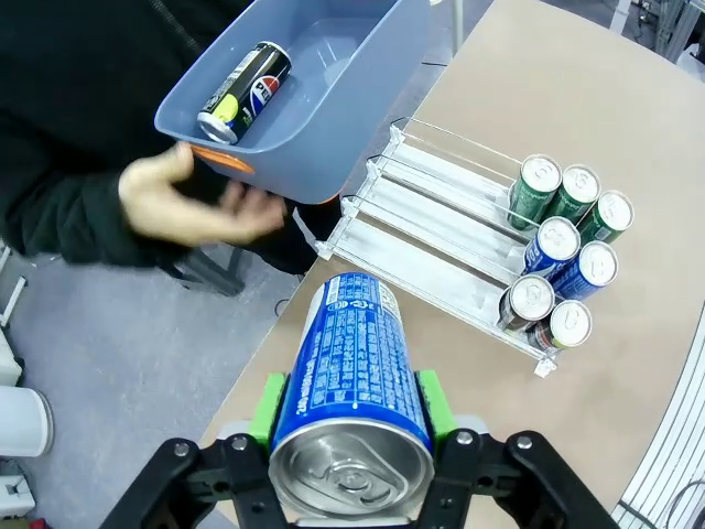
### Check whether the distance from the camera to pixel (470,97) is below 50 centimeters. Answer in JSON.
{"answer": false}

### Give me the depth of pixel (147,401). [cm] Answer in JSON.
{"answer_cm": 153.7}

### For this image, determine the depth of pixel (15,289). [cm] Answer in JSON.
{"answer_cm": 187.4}

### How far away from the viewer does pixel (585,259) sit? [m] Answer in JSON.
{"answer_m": 0.392}

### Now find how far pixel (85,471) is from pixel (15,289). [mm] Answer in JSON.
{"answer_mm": 1273}

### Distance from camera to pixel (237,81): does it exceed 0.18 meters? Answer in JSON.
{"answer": true}

